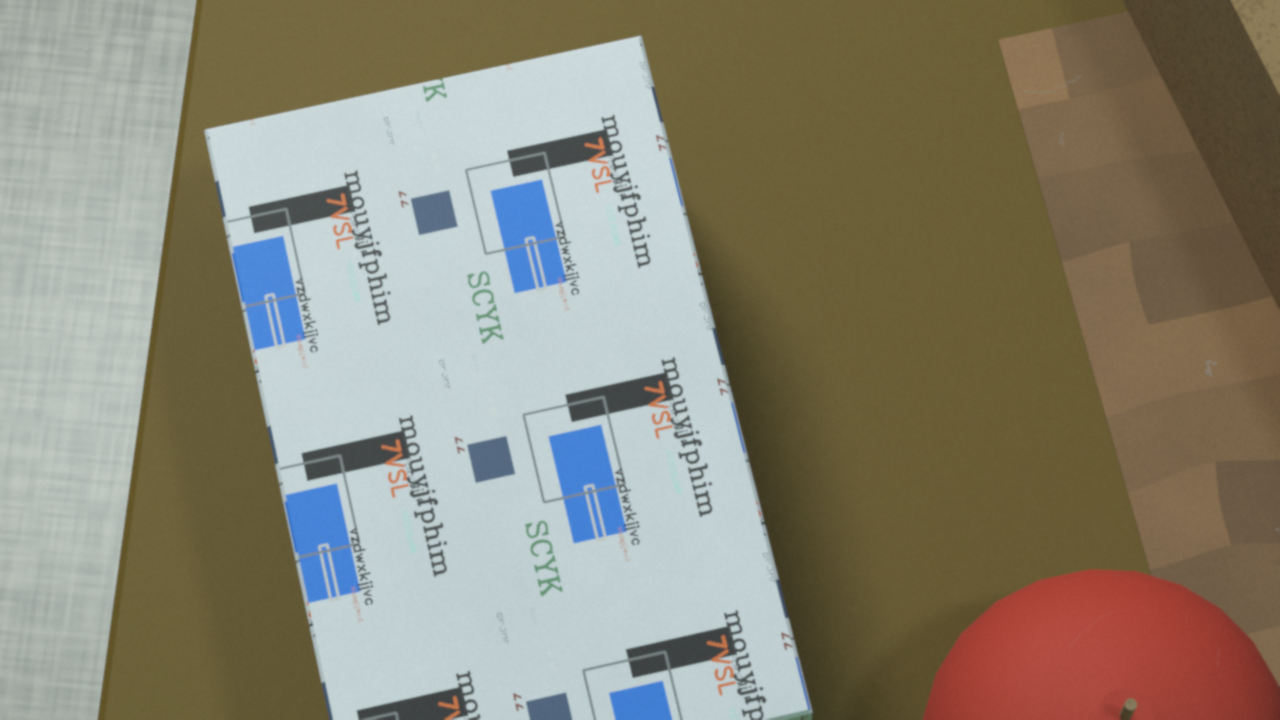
**Question:** Straight-line distance, the surface at (535, 184) to the surface at (719, 533)?
**Answer:** Approximately 3.5 inches.

**Question:** Camera-to-surface at (426, 233) range?
**Answer:** Approximately 33.7 inches.

**Question:** Are the camera and the surface at (1017, 354) more than 50 inches apart? (yes/no)
**Answer:** No.

**Question:** Give me the depth of the surface at (535, 184).
**Answer:** Approximately 33.9 inches.

**Question:** How far into the scene is the surface at (361, 590), counting from the camera?
**Answer:** Approximately 32.7 inches.

**Question:** In this photo, does the surface at (666, 306) lie less than 24 inches from the point the shot was taken from? (yes/no)
**Answer:** No.

